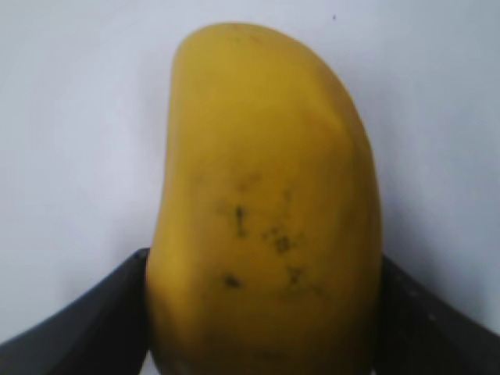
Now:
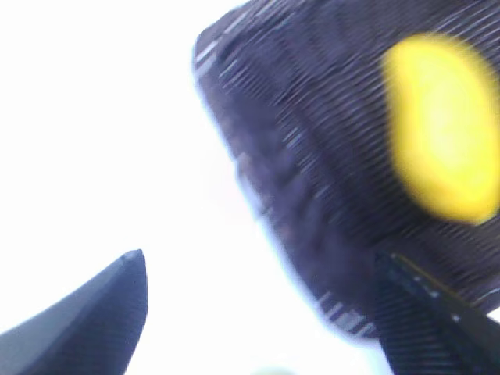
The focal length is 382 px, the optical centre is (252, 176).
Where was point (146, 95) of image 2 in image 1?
out of view
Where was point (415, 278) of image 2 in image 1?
on the gripper
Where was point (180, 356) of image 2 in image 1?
out of view
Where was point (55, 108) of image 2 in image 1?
out of view
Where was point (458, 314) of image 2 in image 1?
on the gripper
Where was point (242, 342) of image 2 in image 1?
out of view
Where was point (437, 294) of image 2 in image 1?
on the gripper
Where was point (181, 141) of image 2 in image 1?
out of view
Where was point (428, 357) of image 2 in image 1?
on the gripper
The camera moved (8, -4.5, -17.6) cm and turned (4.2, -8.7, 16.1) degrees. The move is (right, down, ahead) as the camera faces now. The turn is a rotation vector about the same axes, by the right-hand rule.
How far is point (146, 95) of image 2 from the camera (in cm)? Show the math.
In image 1: out of view, so can't triangulate
Depth by eye ≈ 28.3 cm
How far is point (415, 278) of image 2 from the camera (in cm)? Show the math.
In image 1: it moves with the camera, so can't triangulate
Depth by eye ≈ 9.7 cm
